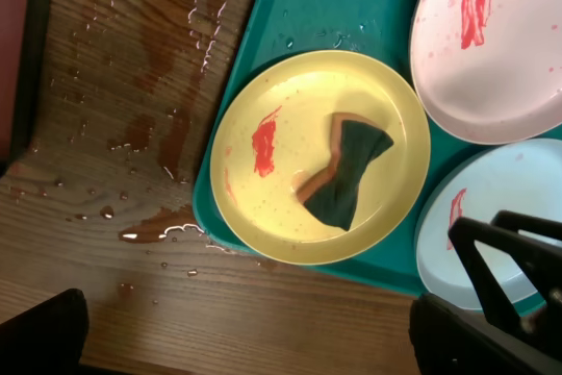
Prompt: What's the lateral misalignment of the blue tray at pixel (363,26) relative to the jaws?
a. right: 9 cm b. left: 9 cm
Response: a. right: 9 cm

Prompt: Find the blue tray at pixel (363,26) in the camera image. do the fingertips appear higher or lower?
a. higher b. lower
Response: b. lower

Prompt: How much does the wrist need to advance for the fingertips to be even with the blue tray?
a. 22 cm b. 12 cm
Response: a. 22 cm

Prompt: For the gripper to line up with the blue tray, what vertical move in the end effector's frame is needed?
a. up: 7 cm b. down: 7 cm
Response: a. up: 7 cm

